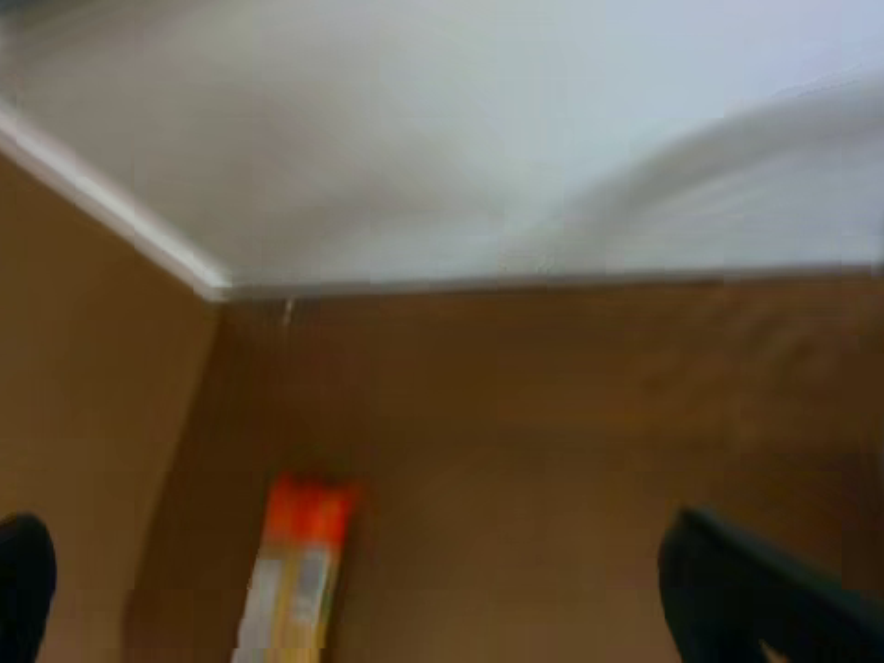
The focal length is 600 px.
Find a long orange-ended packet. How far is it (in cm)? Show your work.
Location: (297, 571)
Edges: (254, 567), (336, 583)
Size in pixels = √((336 - 254)² + (583 - 567)²) = 84 px
Real size ≈ 7.9 cm
Distance from the camera = focal length × real size / size in pixels = 600 × 7.9 / 84 = 56.4 cm
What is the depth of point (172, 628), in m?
0.606
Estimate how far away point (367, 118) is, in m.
0.451
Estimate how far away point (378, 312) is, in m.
0.662
